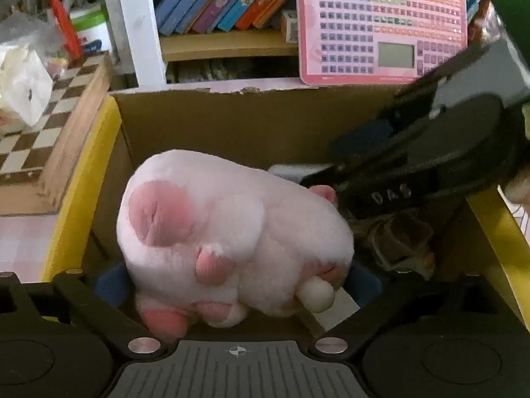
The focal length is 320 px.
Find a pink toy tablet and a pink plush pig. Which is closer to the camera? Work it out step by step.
Pink toy tablet: pixel (379, 11), depth ≈ 39.1 cm
Pink plush pig: pixel (234, 226), depth ≈ 10.4 cm
Compare the depths: 10.4 < 39.1
Answer: pink plush pig
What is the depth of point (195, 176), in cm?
11.0
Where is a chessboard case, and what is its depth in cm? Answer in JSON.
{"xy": [25, 152], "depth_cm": 27.6}
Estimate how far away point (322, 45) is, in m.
0.406
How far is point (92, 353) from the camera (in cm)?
5.4
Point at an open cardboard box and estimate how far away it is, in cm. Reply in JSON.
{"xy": [238, 118], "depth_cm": 22.7}
